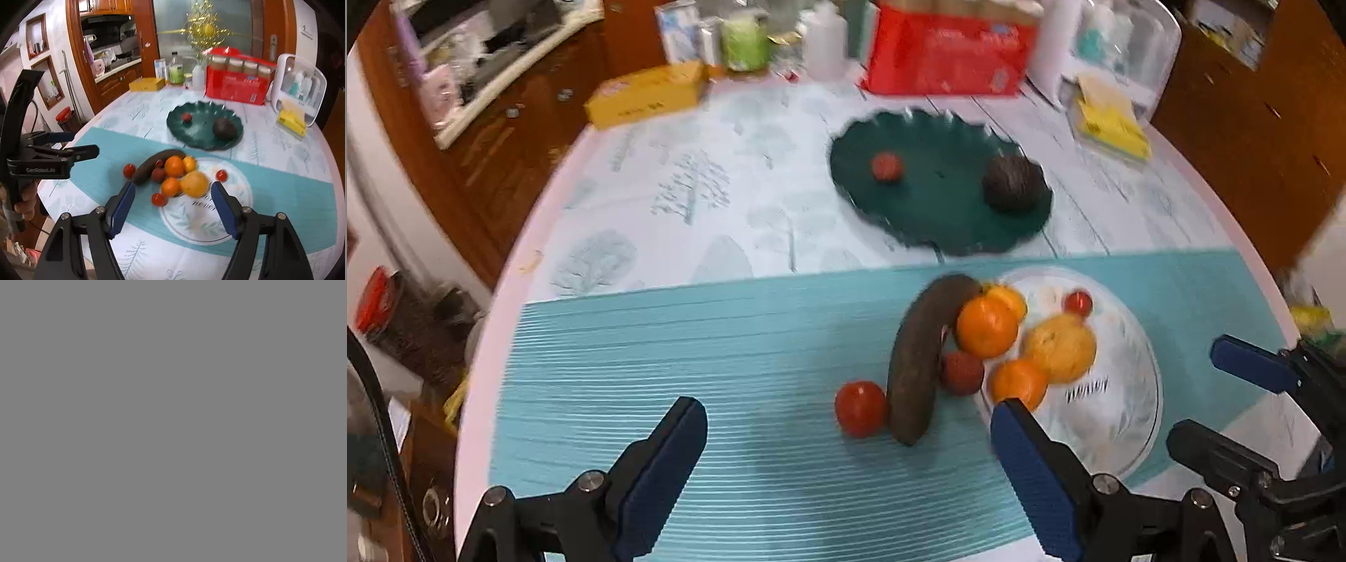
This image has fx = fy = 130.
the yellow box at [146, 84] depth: 63 cm.
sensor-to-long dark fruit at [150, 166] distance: 29 cm.
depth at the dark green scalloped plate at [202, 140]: 36 cm.
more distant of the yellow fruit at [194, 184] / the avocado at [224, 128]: The avocado.
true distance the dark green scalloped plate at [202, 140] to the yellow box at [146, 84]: 47 cm.
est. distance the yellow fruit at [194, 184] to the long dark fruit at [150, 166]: 11 cm.
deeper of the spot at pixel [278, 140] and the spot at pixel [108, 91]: The spot at pixel [108, 91].
